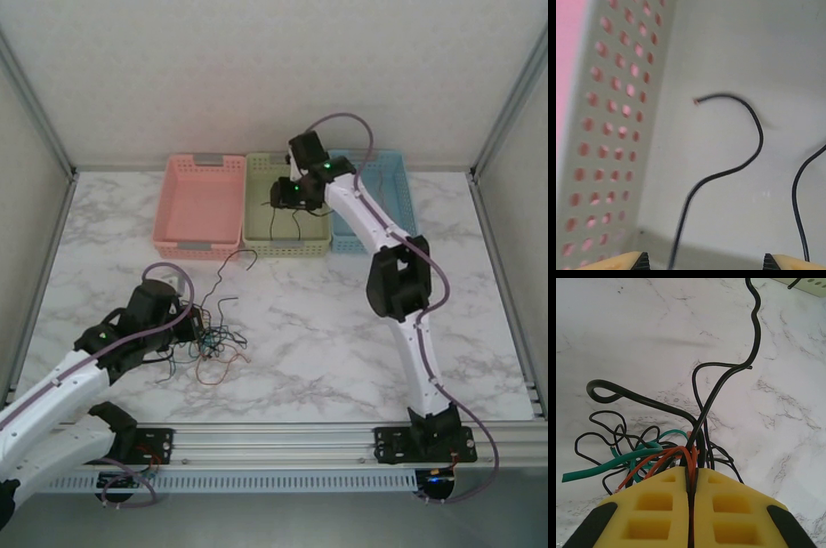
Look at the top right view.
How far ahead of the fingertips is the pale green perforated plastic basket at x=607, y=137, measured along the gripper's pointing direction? 9.7 cm
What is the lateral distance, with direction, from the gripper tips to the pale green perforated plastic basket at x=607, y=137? 6.4 cm to the left
